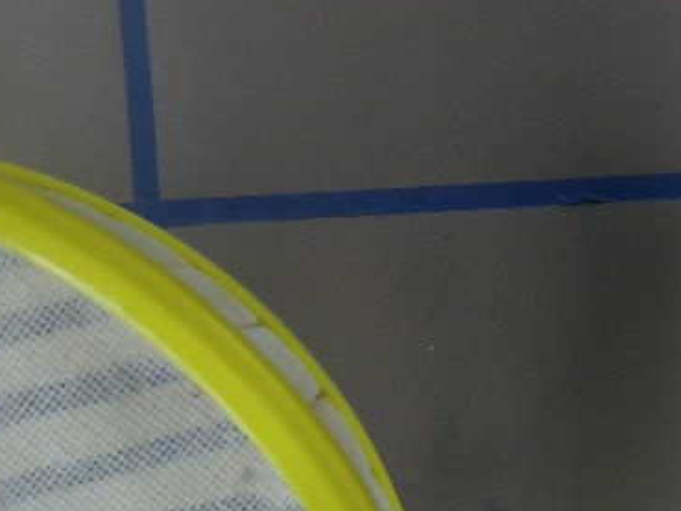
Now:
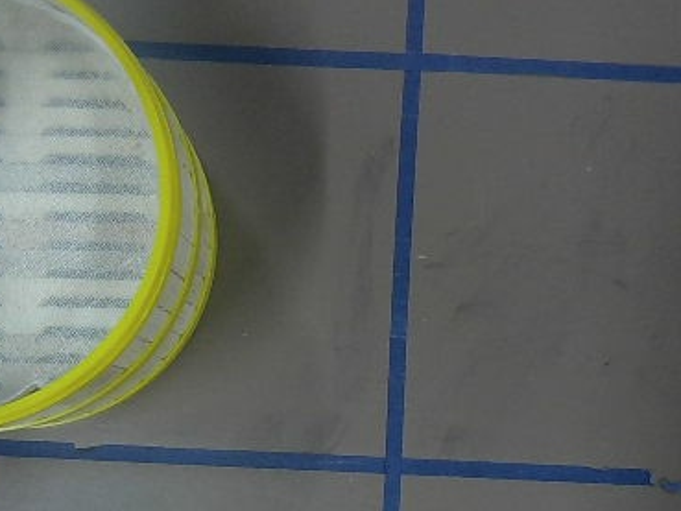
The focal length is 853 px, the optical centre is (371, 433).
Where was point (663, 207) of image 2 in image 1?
[549, 393]
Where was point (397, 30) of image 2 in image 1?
[121, 169]
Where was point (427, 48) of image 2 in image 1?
[170, 193]
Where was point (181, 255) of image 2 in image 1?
out of view
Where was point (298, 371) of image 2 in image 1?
out of view
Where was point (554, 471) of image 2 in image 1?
out of view
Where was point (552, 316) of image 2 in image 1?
out of view
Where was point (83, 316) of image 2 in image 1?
out of view
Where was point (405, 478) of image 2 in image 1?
out of view
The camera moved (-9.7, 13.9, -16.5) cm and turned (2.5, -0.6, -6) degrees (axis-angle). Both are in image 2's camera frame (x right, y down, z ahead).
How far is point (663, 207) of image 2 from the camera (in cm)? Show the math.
Same point in image 1: (549, 393)
Lens distortion: small
Without the rotation = (549, 393) rotated by (-2.5, 0.6, 6) degrees = (559, 449)
Parallax in y = 449 - 207 = 242 px
Pixels from centre = 449 - 433 = 16 px
Depth = (focal length * move down - pixels from centre * move ahead) / parallax = (853 * 13.9 - 16 * (-16.5)) / 242 = (11856.7 - (-264)) / 242 = 12120.7 / 242 = 50.1 cm
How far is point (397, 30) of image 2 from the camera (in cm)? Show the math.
Same point in image 1: (121, 169)
Lens distortion: small
Without the rotation = (121, 169) rotated by (-2.5, 0.6, 6) degrees = (160, 186)
Parallax in x = 160 - 397 = -237 px
Pixels from centre = 160 - 371 = -211 px
Depth = (focal length * move right - pixels from centre * move ahead) / parallax = (853 * (-9.7) - (-211) * (-16.5)) / (-237) = (-8274.1 - 3481.5) / (-237) = -11755.6 / (-237) = 49.6 cm
